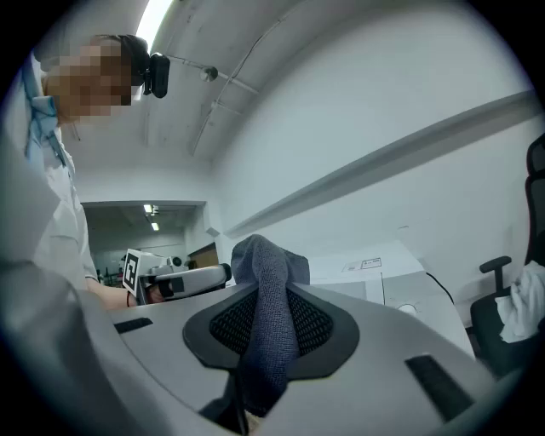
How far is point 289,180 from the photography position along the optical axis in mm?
1086

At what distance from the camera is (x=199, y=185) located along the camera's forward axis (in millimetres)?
2158

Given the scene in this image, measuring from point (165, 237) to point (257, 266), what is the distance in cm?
607.6

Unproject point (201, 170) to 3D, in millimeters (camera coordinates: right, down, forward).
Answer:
(-1413, -953, 2258)

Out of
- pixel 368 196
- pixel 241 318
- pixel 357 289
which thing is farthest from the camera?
pixel 368 196

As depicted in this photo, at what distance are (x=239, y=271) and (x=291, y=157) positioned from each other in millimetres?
1119

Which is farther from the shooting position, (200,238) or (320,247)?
(200,238)

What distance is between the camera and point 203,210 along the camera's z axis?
92.04 inches

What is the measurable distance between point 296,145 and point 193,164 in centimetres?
216.0

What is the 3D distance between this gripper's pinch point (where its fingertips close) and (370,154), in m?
0.933

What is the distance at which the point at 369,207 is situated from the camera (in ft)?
2.514

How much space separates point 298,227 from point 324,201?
0.356m

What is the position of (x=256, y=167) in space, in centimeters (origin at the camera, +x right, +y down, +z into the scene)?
(-18.7, -59.3, 140.7)

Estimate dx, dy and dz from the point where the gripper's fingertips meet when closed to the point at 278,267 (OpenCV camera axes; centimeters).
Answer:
(1.1, -1.1, -0.1)

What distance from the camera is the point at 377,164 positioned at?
27.43 inches

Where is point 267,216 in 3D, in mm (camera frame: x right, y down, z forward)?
(-62, -26, 1521)

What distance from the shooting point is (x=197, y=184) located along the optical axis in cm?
214.2

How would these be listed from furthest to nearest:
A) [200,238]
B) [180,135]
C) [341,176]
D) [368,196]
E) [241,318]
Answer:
[200,238]
[180,135]
[341,176]
[368,196]
[241,318]

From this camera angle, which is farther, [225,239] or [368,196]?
[225,239]

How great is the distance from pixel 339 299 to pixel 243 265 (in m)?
0.088

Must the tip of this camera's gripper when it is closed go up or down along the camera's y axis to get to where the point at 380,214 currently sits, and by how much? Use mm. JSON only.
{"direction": "up", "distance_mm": 85}

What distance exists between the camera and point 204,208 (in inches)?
90.32

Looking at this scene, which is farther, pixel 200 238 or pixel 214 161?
pixel 200 238

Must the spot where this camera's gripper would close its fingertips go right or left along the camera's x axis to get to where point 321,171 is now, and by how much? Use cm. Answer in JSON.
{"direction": "right", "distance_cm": 36.0}

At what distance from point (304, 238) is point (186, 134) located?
2.677 metres

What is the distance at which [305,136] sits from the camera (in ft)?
3.096

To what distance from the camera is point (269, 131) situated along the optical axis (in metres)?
1.236
